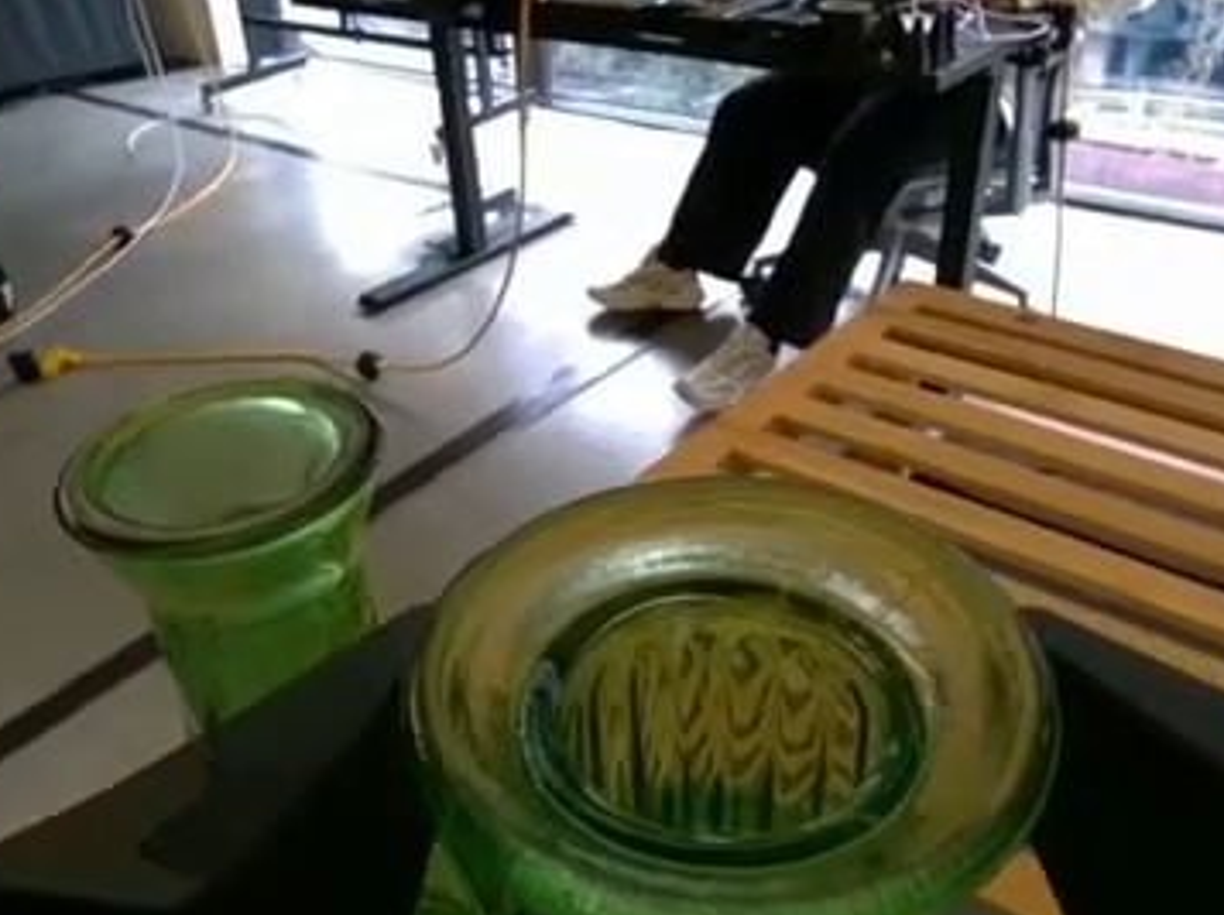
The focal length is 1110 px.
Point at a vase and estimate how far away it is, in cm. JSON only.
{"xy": [732, 704], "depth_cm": 8.9}
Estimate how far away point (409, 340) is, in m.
2.73
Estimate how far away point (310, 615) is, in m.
0.13
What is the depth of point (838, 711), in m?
0.09
